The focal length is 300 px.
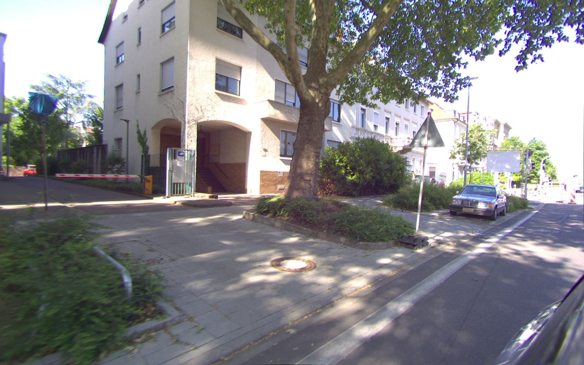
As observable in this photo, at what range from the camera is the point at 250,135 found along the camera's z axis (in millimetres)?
18382

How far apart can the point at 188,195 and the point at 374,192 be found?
12.6m

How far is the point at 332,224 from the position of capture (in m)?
7.12

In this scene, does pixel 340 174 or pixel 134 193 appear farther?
pixel 340 174

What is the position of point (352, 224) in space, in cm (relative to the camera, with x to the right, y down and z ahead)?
(142, 98, 674)

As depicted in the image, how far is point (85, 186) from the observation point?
65.6ft

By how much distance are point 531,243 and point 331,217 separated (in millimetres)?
5060

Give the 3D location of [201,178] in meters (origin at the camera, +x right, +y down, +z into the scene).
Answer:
(-5.70, -0.04, 19.78)

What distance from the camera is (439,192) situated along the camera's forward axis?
16611mm

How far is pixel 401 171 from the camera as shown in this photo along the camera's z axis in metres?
22.5

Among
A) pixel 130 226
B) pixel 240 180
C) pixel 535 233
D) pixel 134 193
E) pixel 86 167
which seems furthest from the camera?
pixel 86 167

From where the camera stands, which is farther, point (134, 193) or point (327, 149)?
point (327, 149)

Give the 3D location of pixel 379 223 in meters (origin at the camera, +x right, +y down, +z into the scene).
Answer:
(2.05, 0.96, 6.78)

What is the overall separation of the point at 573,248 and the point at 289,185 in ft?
22.6

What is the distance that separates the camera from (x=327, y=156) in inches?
789

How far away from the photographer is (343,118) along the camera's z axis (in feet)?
82.9

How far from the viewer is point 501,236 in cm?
849

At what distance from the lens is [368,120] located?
28.4 metres

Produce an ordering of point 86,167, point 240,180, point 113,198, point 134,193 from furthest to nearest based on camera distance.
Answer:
point 86,167, point 240,180, point 134,193, point 113,198

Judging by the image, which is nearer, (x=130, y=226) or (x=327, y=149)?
(x=130, y=226)

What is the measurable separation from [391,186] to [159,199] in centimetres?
1655

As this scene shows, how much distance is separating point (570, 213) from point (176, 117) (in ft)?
68.0

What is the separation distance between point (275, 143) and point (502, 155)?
16.7 metres
